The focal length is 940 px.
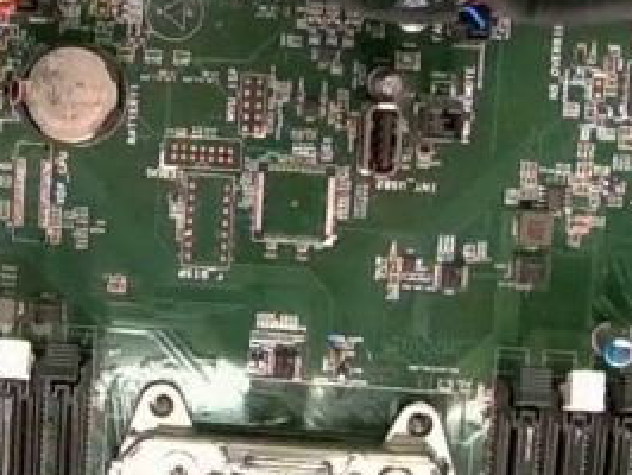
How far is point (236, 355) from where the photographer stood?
0.207 metres

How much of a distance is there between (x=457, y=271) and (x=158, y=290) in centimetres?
6.4

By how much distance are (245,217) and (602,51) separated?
3.27 inches

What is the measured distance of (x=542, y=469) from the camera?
20.9 cm

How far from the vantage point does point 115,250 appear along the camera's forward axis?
0.664 ft

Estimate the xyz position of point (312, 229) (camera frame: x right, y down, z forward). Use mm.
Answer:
(-1, -2, 203)

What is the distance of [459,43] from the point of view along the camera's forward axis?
19.9cm

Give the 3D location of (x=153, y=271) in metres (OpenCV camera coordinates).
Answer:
(-0.035, 0.007, 0.203)

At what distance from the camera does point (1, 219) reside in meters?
0.201

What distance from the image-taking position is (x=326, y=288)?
0.674 ft

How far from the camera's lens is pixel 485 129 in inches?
7.95

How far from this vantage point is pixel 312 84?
7.84 inches

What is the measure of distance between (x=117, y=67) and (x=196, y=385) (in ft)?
0.233

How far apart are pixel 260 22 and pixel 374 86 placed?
0.029 meters

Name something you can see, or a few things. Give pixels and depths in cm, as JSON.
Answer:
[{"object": "cover", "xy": [165, 473], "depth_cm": 20.3}, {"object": "green board", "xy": [279, 198], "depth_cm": 20.2}]
